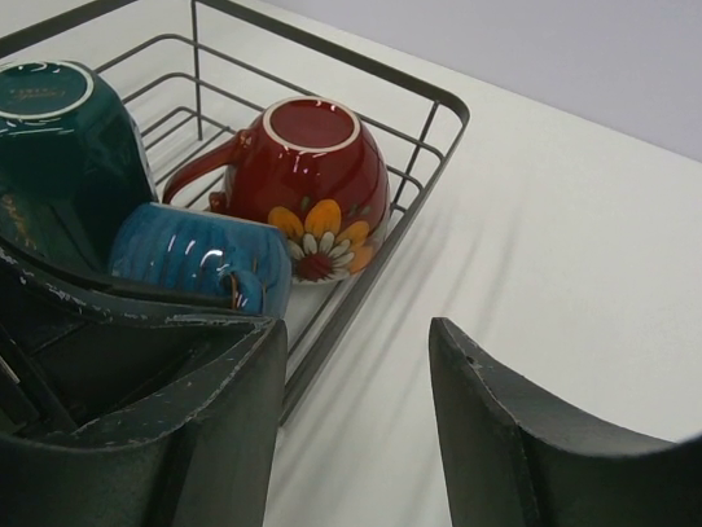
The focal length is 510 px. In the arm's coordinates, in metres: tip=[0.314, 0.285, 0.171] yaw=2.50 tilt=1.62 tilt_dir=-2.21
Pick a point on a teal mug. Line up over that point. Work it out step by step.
Teal mug: pixel (55, 162)
Going straight down, the gripper lands at: (314, 502)
Error right in the picture ≈ -0.130 m
Error up in the picture ≈ 0.096 m
Picture right, in the arm's axes = (cos(yaw), sin(yaw)) = (cos(2.50), sin(2.50)) = (-0.801, 0.598)
Picture up, in the arm's axes = (-sin(yaw), cos(yaw)) = (-0.598, -0.801)
Move = error right * picture right + error up * picture up = -0.130 * (-0.801, 0.598) + 0.096 * (-0.598, -0.801) = (0.047, -0.155) m
Goal = tip + move = (0.314, 0.285) + (0.047, -0.155) = (0.361, 0.130) m
Length of the move = sqrt(0.047^2 + (-0.155)^2) = 0.162 m
Lined up before moving (within 0.02 m)? 0.162 >= 0.02, so no
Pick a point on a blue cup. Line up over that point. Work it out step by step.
Blue cup: pixel (172, 249)
Going straight down, the gripper lands at: (314, 502)
Error right in the picture ≈ -0.074 m
Error up in the picture ≈ 0.066 m
Picture right, in the arm's axes = (cos(yaw), sin(yaw)) = (cos(2.50), sin(2.50)) = (-0.801, 0.598)
Picture up, in the arm's axes = (-sin(yaw), cos(yaw)) = (-0.598, -0.801)
Move = error right * picture right + error up * picture up = -0.074 * (-0.801, 0.598) + 0.066 * (-0.598, -0.801) = (0.020, -0.097) m
Goal = tip + move = (0.314, 0.285) + (0.020, -0.097) = (0.334, 0.188) m
Length of the move = sqrt(0.020^2 + (-0.097)^2) = 0.099 m
Lined up before moving (within 0.02 m)? 0.099 >= 0.02, so no
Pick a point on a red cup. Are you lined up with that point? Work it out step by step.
Red cup: pixel (306, 172)
Going straight down, the gripper lands at: (314, 502)
Error right in the picture ≈ -0.022 m
Error up in the picture ≈ 0.138 m
Picture right, in the arm's axes = (cos(yaw), sin(yaw)) = (cos(2.50), sin(2.50)) = (-0.801, 0.598)
Picture up, in the arm's axes = (-sin(yaw), cos(yaw)) = (-0.598, -0.801)
Move = error right * picture right + error up * picture up = -0.022 * (-0.801, 0.598) + 0.138 * (-0.598, -0.801) = (-0.065, -0.124) m
Goal = tip + move = (0.314, 0.285) + (-0.065, -0.124) = (0.249, 0.161) m
Length of the move = sqrt((-0.065)^2 + (-0.124)^2) = 0.140 m
Lined up (within 0.02 m)? 0.140 >= 0.02, so no
